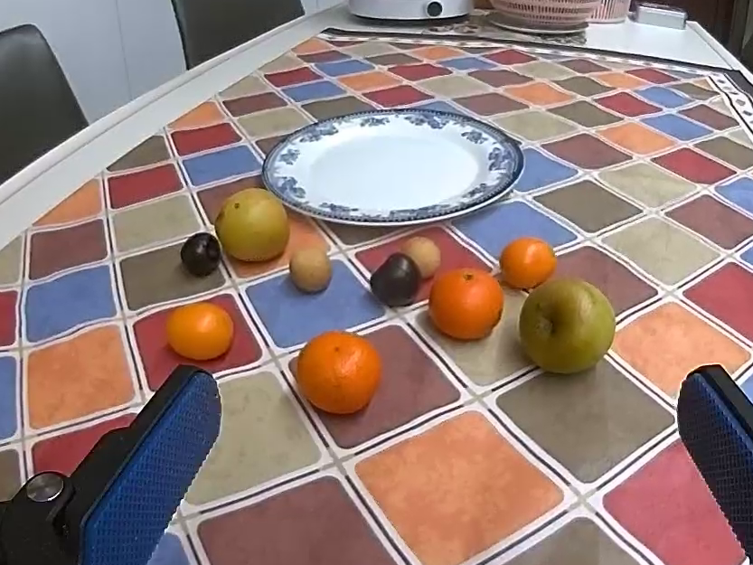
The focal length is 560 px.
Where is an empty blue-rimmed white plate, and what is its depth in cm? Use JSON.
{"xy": [392, 166], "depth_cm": 46.7}
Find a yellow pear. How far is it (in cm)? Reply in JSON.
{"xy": [252, 223], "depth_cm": 32.6}
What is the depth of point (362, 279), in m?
0.34
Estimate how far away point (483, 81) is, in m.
0.69
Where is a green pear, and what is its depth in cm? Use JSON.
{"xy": [566, 324], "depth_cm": 25.5}
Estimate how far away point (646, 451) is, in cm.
22.8
